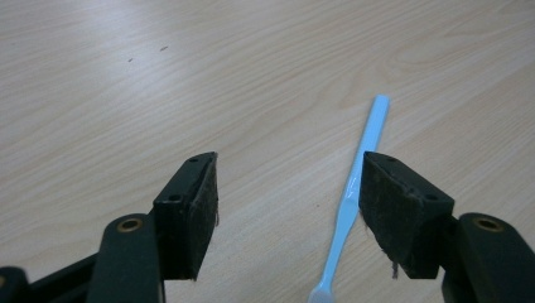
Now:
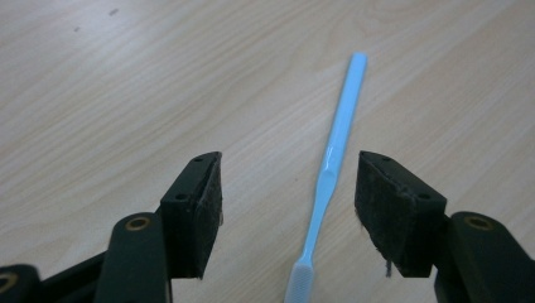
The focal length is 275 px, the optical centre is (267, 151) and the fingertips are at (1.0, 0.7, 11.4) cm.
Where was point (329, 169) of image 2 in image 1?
[351, 197]
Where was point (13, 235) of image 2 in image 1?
[40, 231]
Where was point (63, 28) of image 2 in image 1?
[120, 58]
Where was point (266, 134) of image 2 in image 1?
[291, 160]
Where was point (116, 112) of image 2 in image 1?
[153, 130]
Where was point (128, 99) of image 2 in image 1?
[165, 119]
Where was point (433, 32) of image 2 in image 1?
[452, 83]
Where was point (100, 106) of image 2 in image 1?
[140, 123]
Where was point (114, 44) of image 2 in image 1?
[160, 74]
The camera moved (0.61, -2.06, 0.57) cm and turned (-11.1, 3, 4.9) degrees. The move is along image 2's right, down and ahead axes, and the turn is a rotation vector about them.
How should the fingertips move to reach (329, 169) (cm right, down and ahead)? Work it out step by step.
In image 1: (351, 197)
Lens distortion: small
Corrected for the turn = (351, 197) rotated by (11.1, -3, -4.9) degrees = (336, 137)
Parallax in y = 137 - 169 = -32 px
Pixels from centre = 137 - 151 = -14 px
Depth = (focal length * move down - pixels from centre * move ahead) / parallax = (275 * (-2.06) - (-14) * 0.57) / (-32) = (-566.5 - (-7.98)) / (-32) = -558.52 / (-32) = 17.5 cm
Right of the camera = (x - centre x) * depth / focal length = (329 - 267) * 17.5 / 275 = 3.9 cm
Down from the camera = (y - centre y) * depth / focal length = (169 - 151) * 17.5 / 275 = 1.1 cm
Offset = (right, down, depth) - fingertips = (3.9, 1.1, 17.5) - (1.0, 0.7, 11.4) = (2.9, 0.4, 6.1) cm
Between the fingers? no
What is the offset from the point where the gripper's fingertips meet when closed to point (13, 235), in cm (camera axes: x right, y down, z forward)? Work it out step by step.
In image 1: (40, 231)
Lens distortion: small
Corrected for the turn = (40, 231) rotated by (11.1, -3, -4.9) degrees = (31, 197)
Parallax in y = 197 - 235 = -38 px
Pixels from centre = 197 - 151 = 46 px
Depth = (focal length * move down - pixels from centre * move ahead) / parallax = (275 * (-2.06) - 46 * 0.57) / (-38) = (-566.5 - 26.22) / (-38) = -592.72 / (-38) = 15.6 cm
Right of the camera: about -14.6 cm
Down from the camera: about 4.8 cm
Offset = (right, down, depth) - fingertips = (-14.6, 4.8, 15.6) - (1.0, 0.7, 11.4) = (-15.6, 4.1, 4.2) cm
Between the fingers? no
